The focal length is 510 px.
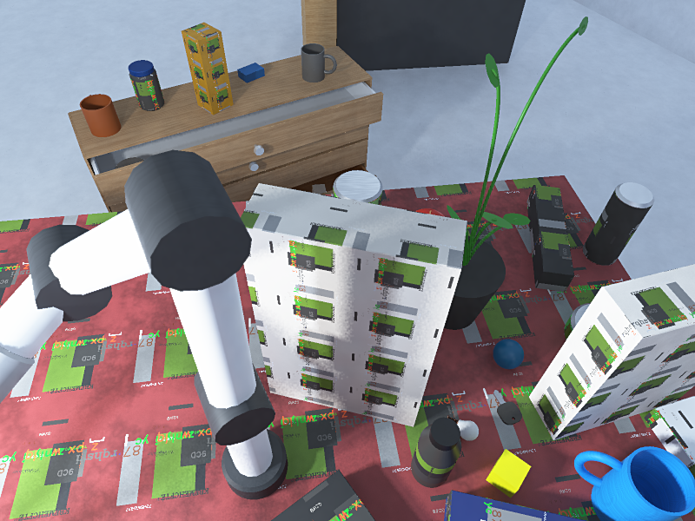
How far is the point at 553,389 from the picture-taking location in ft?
1.963

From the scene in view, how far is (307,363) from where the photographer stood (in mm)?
571

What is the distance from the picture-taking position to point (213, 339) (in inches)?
13.53

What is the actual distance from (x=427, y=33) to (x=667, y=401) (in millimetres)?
2152

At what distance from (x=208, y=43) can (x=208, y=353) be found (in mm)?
1067

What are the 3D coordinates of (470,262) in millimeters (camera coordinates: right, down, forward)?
(164, 3, 677)

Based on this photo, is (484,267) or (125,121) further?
(125,121)

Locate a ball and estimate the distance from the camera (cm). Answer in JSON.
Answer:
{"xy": [508, 353], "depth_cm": 65.9}

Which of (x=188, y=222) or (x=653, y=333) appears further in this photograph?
(x=653, y=333)

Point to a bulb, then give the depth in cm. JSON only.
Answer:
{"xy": [466, 429], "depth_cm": 60.7}

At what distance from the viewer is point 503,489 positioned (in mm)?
577

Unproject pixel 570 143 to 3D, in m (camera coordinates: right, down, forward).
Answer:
(0.943, -0.494, 2.152)

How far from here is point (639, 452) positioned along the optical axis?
0.529 meters

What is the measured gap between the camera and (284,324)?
1.707 feet

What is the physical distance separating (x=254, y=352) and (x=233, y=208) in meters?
0.450

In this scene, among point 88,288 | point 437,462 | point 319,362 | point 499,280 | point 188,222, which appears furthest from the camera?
point 499,280

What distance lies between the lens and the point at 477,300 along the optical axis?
648 millimetres

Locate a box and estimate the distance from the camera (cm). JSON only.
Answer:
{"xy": [349, 298], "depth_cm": 46.0}

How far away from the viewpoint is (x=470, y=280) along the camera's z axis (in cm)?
65.7

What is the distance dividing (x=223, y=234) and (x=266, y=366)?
36.4 centimetres
